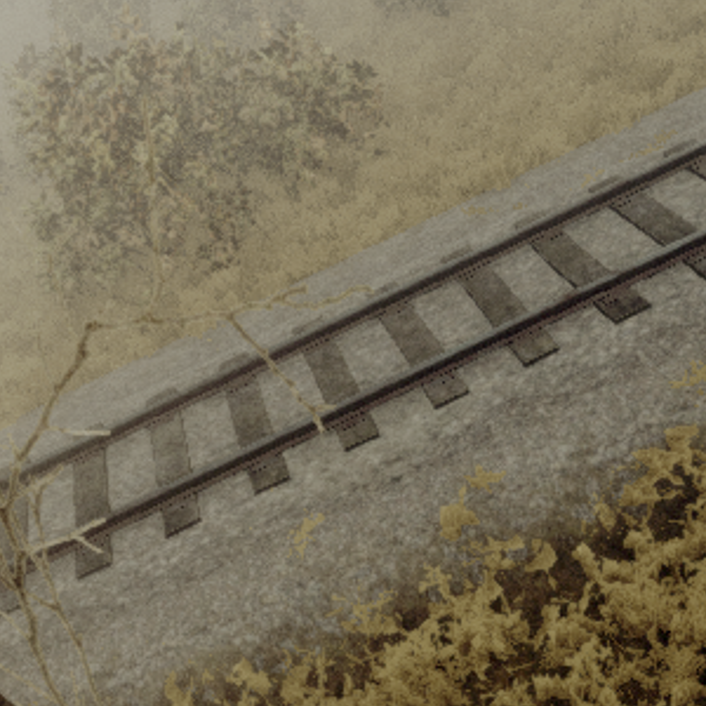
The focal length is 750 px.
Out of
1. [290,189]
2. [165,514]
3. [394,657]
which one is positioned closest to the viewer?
[394,657]

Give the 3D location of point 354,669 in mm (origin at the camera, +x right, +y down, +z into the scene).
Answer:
(5, 2883, 6430)

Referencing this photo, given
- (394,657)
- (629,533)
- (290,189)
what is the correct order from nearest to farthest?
(394,657) < (629,533) < (290,189)

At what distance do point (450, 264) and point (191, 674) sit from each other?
553cm

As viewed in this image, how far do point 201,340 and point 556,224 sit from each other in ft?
16.3

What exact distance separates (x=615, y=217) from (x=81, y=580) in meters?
7.37

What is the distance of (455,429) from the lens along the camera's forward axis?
25.0 ft

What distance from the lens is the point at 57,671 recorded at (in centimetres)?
704

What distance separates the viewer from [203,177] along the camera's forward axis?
13.0 meters

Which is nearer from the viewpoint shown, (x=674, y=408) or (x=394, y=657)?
(x=394, y=657)

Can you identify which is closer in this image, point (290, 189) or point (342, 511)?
point (342, 511)

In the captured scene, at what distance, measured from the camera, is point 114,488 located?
8701mm

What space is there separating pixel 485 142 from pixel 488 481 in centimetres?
723

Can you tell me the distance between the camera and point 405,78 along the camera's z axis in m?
14.9

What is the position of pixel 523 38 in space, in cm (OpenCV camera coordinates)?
(326, -572, 1553)

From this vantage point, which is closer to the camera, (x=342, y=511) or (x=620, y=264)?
(x=342, y=511)

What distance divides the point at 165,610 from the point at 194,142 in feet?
30.1

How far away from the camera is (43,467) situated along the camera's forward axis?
9.27 meters

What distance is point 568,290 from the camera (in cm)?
861

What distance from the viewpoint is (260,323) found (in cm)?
1062

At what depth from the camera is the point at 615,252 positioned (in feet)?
29.0

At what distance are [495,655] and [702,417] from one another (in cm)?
291

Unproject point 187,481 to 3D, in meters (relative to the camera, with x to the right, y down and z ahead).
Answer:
(-1.76, 1.41, 7.99)
